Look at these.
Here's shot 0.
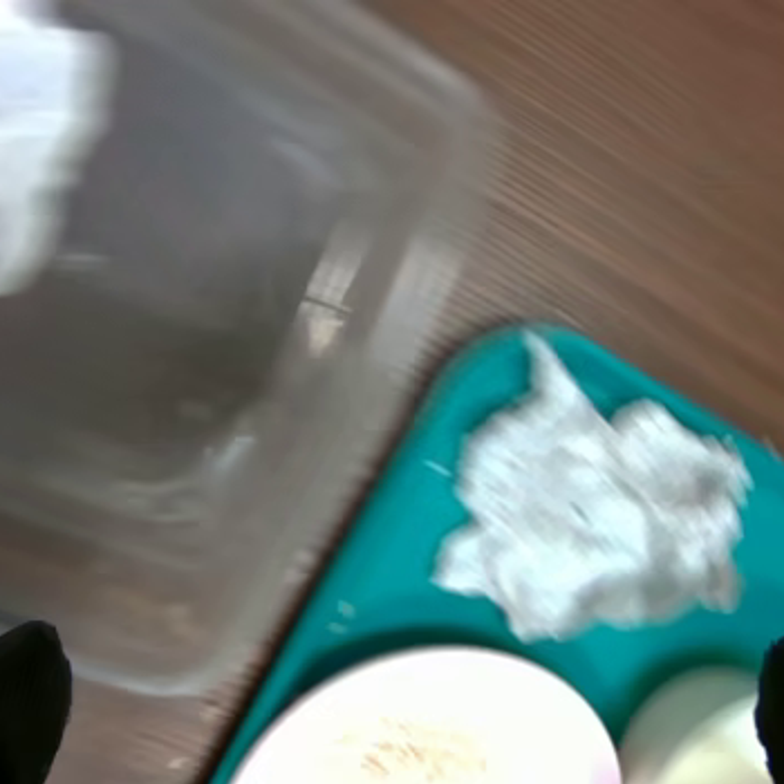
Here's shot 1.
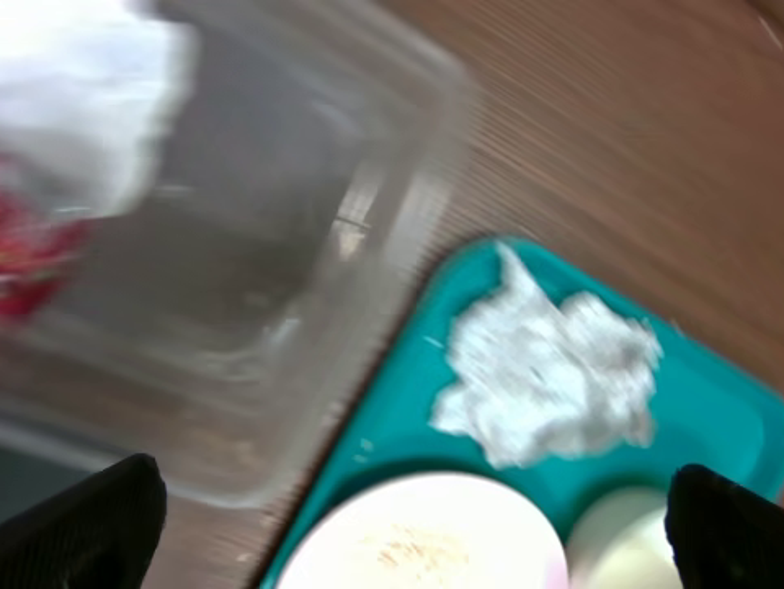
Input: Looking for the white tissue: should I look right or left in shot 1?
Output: right
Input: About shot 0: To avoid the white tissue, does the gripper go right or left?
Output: left
